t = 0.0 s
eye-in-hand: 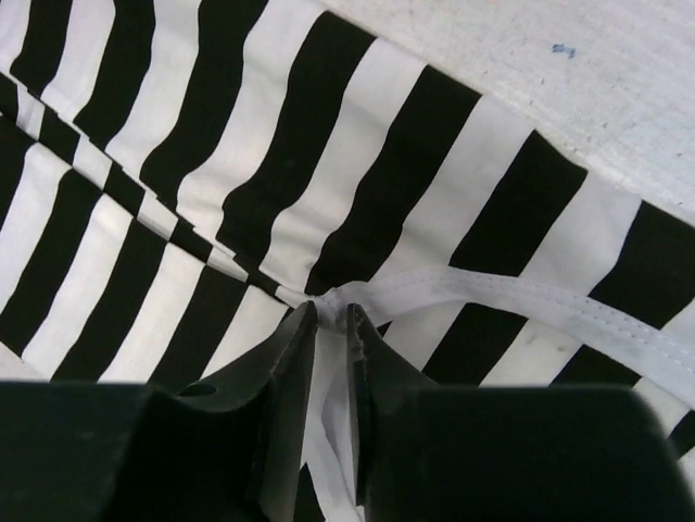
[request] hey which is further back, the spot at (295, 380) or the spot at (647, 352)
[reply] The spot at (647, 352) is deeper.
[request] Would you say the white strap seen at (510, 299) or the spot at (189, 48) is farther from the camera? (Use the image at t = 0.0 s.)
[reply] Farther: the spot at (189, 48)
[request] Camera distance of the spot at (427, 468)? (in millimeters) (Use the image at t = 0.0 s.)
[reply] Close to 30 mm.
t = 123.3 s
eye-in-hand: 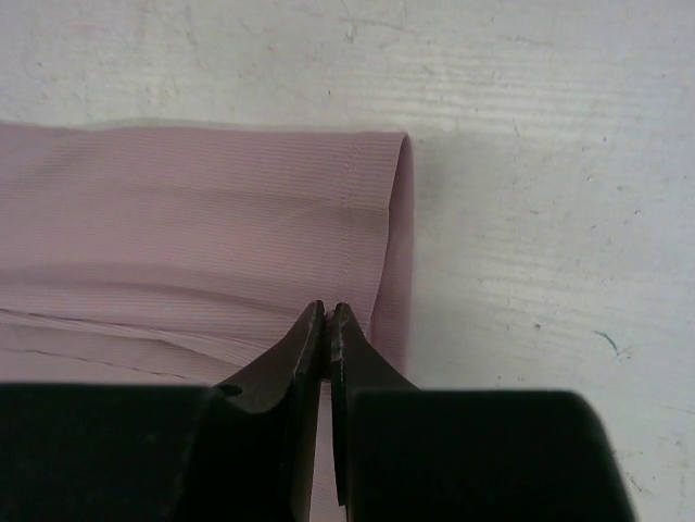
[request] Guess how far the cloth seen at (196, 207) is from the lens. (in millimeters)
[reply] Depth: 184 mm.
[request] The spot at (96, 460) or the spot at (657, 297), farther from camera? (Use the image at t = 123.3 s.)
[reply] It would be the spot at (657, 297).
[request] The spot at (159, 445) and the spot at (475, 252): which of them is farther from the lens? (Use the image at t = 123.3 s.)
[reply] The spot at (475, 252) is further.
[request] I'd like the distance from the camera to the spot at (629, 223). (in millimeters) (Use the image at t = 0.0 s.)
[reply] It's roughly 123 mm from the lens.
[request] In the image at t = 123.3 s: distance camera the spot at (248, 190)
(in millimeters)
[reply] Maybe 178 mm.
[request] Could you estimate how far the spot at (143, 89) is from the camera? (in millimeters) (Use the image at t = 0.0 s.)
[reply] Looks like 167 mm.
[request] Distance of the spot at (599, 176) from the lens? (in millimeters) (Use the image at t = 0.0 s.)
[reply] Approximately 129 mm.
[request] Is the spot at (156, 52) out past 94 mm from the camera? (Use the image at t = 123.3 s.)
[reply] yes
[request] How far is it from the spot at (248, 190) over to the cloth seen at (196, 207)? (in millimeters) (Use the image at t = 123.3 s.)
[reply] About 26 mm, straight-line.
